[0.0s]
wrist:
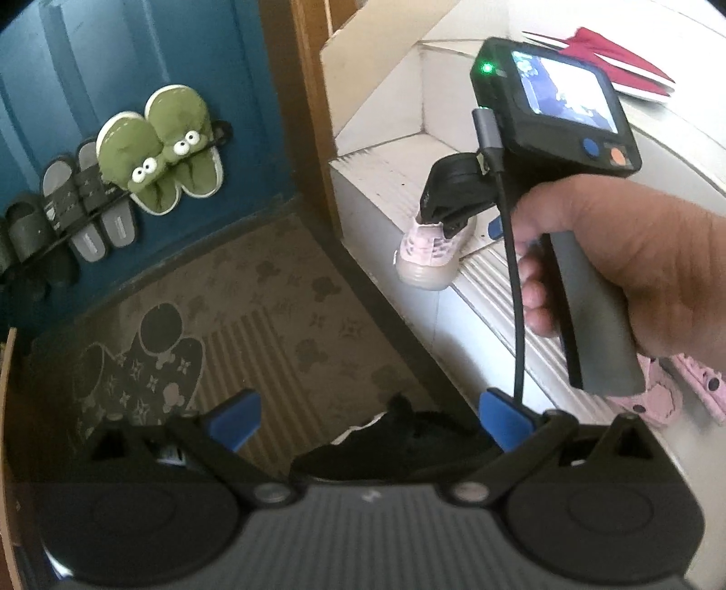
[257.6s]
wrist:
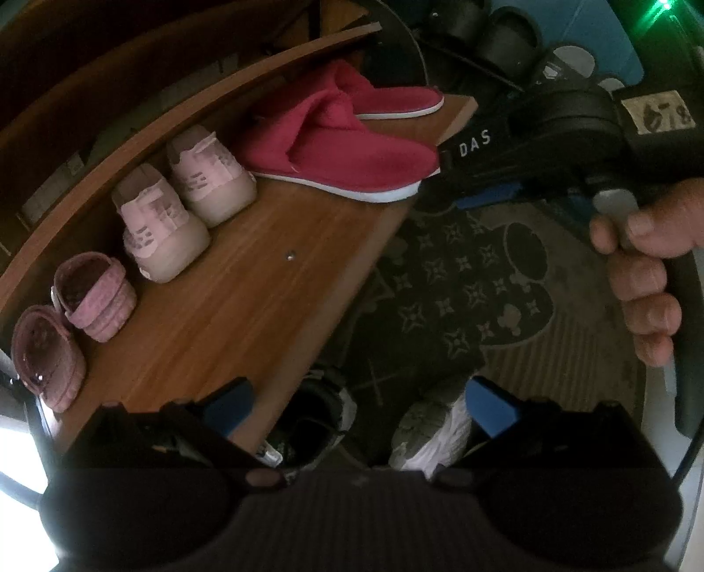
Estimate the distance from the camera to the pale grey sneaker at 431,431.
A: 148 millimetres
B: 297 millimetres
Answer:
B
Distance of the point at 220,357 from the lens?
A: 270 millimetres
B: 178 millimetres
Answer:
B
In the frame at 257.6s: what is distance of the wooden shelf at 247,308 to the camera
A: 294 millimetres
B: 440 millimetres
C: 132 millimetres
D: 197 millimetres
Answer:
D
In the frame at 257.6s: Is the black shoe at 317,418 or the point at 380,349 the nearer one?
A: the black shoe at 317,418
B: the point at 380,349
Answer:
A
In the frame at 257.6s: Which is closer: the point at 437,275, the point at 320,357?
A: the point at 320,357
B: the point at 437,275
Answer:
A
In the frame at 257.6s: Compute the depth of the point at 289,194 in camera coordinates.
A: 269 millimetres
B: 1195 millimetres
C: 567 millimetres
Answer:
A
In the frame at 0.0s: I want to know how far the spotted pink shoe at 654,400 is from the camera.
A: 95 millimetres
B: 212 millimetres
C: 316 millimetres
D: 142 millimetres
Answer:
B
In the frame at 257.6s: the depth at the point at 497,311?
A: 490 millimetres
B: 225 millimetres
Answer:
A
